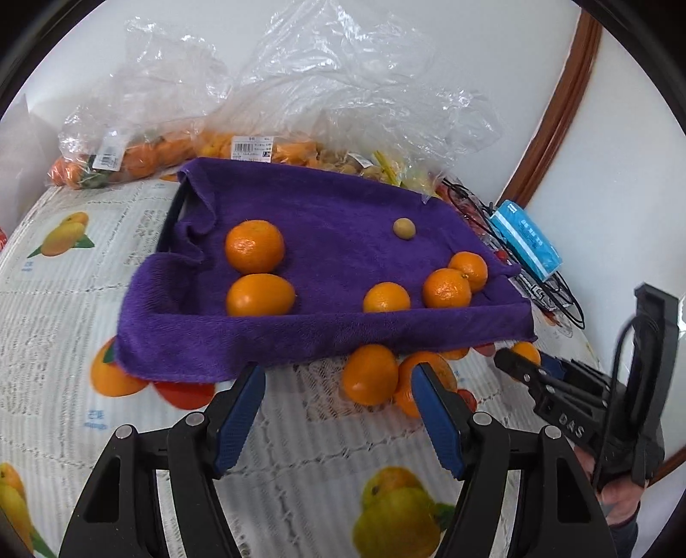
Operator: Give the depth of the spot at pixel (x=219, y=258) relative to the camera. Tell me briefly.
Robot: That's 178 millimetres.
Operator: Which is at less depth: the spot at pixel (x=426, y=494) or the spot at pixel (x=337, y=254)? Tell me briefly.
Robot: That would be the spot at pixel (x=426, y=494).
Operator: Can you tell how far the spot at pixel (x=173, y=252) is from the camera? Tell me briefly.
Robot: 150 millimetres or so.
Operator: For my depth test, please say which of the spot at pixel (x=394, y=487) and the spot at pixel (x=380, y=186) is the farther object. Tell me briefly.
Robot: The spot at pixel (x=380, y=186) is the farther one.
Operator: Give me the range from the camera to the spot at pixel (x=174, y=265). Tell me briefly.
Robot: Roughly 134 millimetres from the viewpoint.
